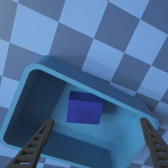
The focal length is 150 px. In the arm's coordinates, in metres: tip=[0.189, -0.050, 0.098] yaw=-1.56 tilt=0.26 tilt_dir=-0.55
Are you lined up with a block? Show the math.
Block: pixel (84, 108)
Where the gripper would land: (94, 104)
Error right in the picture ≈ -0.012 m
Error up in the picture ≈ -0.004 m
Picture right, in the arm's axes = (cos(yaw), sin(yaw)) = (cos(-1.56), sin(-1.56)) = (0.011, -1.000)
Picture up, in the arm's axes = (-sin(yaw), cos(yaw)) = (1.000, 0.011)
Move = error right × picture right + error up × picture up = -0.012 × (0.011, -1.000) + (-0.004) × (1.000, 0.011) = (-0.004, 0.012) m
Goal = tip + move = (0.189, -0.050) + (-0.004, 0.012) = (0.185, -0.038) m
Length of the move = √((-0.004)² + 0.012²) = 0.013 m
Lined up (within 0.02 m)? 0.013 < 0.02, so yes
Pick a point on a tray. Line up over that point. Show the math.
Tray: pixel (72, 139)
Where the gripper would land: (94, 104)
Error right in the picture ≈ -0.036 m
Error up in the picture ≈ -0.068 m
Picture right, in the arm's axes = (cos(yaw), sin(yaw)) = (cos(-1.56), sin(-1.56)) = (0.011, -1.000)
Picture up, in the arm's axes = (-sin(yaw), cos(yaw)) = (1.000, 0.011)
Move = error right × picture right + error up × picture up = -0.036 × (0.011, -1.000) + (-0.068) × (1.000, 0.011) = (-0.068, 0.035) m
Goal = tip + move = (0.189, -0.050) + (-0.068, 0.035) = (0.121, -0.015) m
Length of the move = √((-0.068)² + 0.035²) = 0.076 m
Lined up before moving (within 0.02 m)? 0.076 ≥ 0.02, so no
